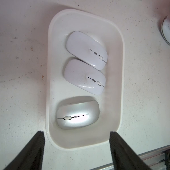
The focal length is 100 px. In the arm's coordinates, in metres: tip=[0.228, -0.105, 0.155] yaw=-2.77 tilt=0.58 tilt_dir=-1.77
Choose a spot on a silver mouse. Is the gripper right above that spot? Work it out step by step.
Silver mouse: pixel (78, 114)
Spot straight below the gripper: (61, 108)
Error right in the picture: about 0.037 m
Error up in the picture: about -0.015 m
Picture right, in the arm's axes = (cos(yaw), sin(yaw)) = (cos(-2.77), sin(-2.77)) = (-0.932, -0.363)
Picture up, in the arm's axes = (-sin(yaw), cos(yaw)) = (0.363, -0.932)
Move = error right * picture right + error up * picture up = 0.037 * (-0.932, -0.363) + (-0.015) * (0.363, -0.932) = (-0.040, 0.001) m
Goal = tip + move = (0.228, -0.105) + (-0.040, 0.001) = (0.188, -0.104) m
Length of the move = sqrt((-0.040)^2 + 0.001^2) = 0.040 m
Lined up (within 0.02 m)? 0.040 >= 0.02, so no
